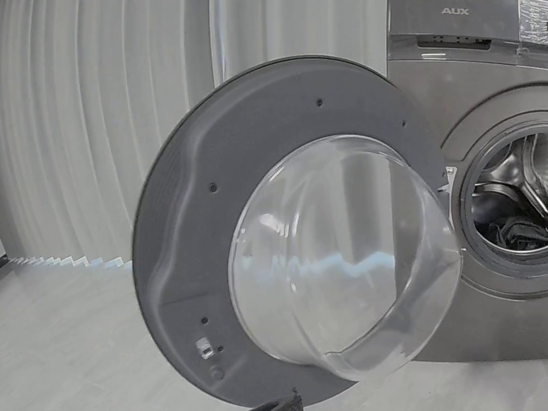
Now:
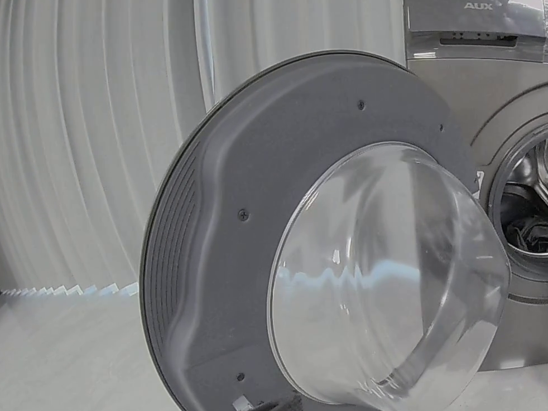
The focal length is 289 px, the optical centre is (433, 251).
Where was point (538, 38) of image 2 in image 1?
[512, 42]
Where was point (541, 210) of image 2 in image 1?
[527, 210]
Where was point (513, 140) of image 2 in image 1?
[486, 139]
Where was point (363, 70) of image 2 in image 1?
[323, 73]
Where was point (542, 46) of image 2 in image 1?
[516, 50]
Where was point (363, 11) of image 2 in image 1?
[367, 11]
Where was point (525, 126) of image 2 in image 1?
[498, 125]
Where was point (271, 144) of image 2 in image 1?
[239, 133]
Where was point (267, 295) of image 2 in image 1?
[230, 255]
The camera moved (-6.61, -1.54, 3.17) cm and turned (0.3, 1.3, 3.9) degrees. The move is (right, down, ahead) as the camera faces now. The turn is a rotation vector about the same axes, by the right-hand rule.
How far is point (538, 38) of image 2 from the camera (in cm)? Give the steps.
In image 1: (512, 42)
Lens distortion: too large to triangulate
Depth by eye: about 36.8 cm
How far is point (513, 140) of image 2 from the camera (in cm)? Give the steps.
In image 1: (486, 139)
Lens distortion: too large to triangulate
Depth by eye: about 46.3 cm
